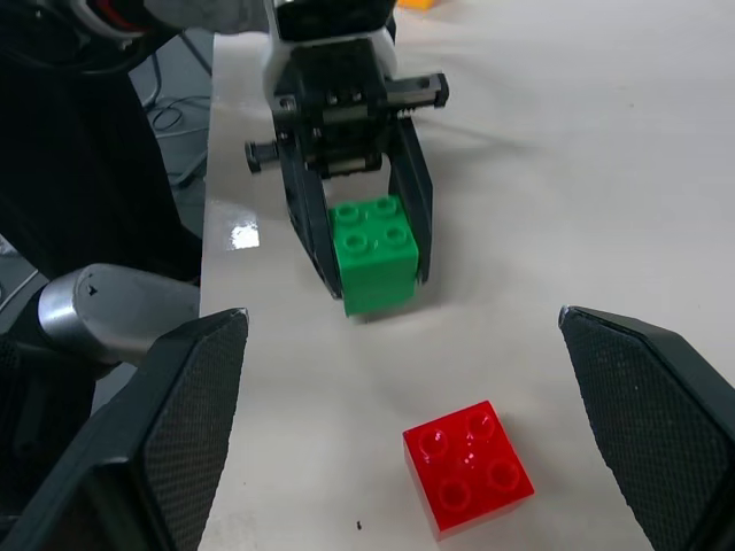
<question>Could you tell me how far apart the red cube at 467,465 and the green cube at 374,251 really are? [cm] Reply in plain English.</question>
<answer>The real-world distance between the red cube at 467,465 and the green cube at 374,251 is approximately 7.9 centimetres.</answer>
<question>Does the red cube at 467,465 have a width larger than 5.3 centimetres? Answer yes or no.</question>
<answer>No.</answer>
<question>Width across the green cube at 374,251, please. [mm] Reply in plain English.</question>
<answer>To grasp the green cube at 374,251, the gripper must open about 30 millimetres.</answer>
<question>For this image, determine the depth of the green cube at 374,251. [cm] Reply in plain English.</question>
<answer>Along the camera's viewing axis, the green cube at 374,251 is 17.0 centimetres out.</answer>
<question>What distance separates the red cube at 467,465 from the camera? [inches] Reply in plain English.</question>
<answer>In this image, the depth of the red cube at 467,465 is roughly 5.2 inches.</answer>
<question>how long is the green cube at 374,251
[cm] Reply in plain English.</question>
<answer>Based on the photo, the length of the green cube at 374,251 is estimated at 4.6 centimetres.</answer>
